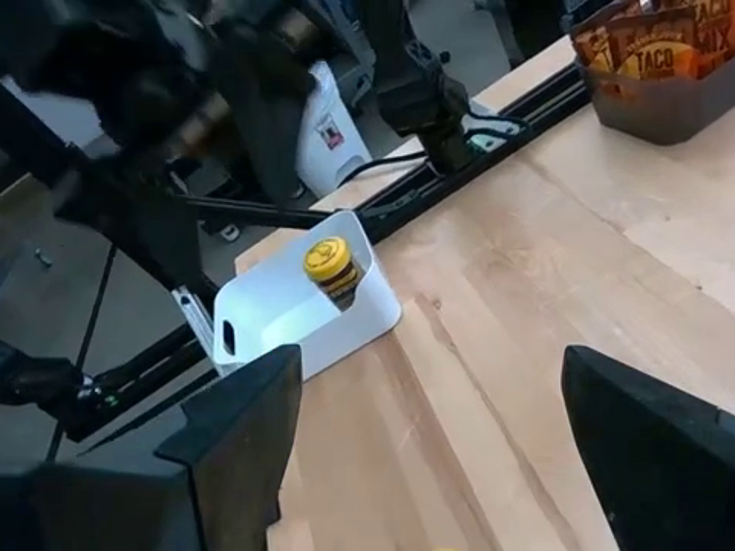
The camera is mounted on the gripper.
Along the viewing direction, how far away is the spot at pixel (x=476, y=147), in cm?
Roughly 63.5 centimetres.
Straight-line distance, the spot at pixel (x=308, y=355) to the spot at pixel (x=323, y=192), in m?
Roughly 2.070 metres.
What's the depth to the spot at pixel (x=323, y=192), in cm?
Roughly 252.2 centimetres.
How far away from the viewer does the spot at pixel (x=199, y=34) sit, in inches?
Roughly 10.4 inches.
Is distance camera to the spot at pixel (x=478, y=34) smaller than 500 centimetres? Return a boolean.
True
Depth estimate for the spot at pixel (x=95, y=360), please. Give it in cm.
Roughly 260.7 centimetres.
